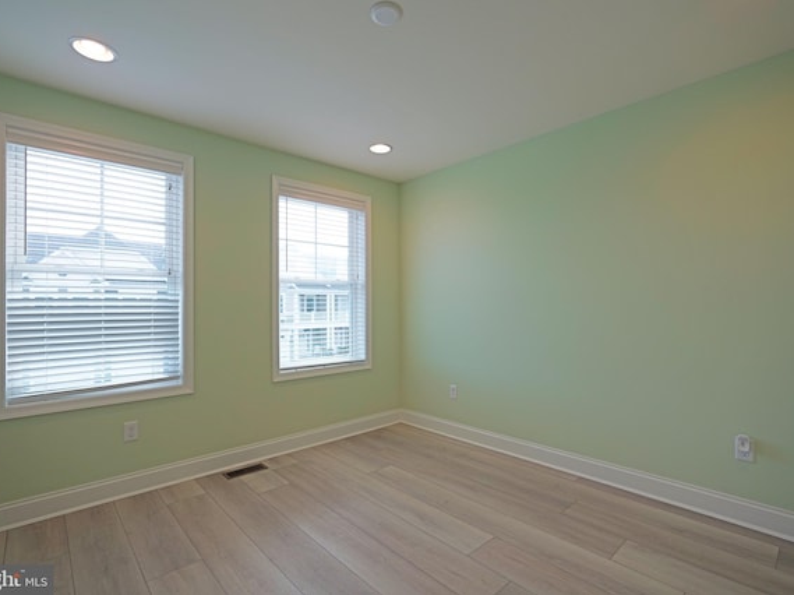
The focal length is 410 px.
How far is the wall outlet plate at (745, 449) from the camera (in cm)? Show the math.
Endpoints: (744, 434), (744, 461)
True size ~ 15.1 cm
Size in pixels = 461 - 434 = 27 px
Distance from the camera = focal length * true size / size in pixels = 410 * 15.1 / 27 = 229.3 cm
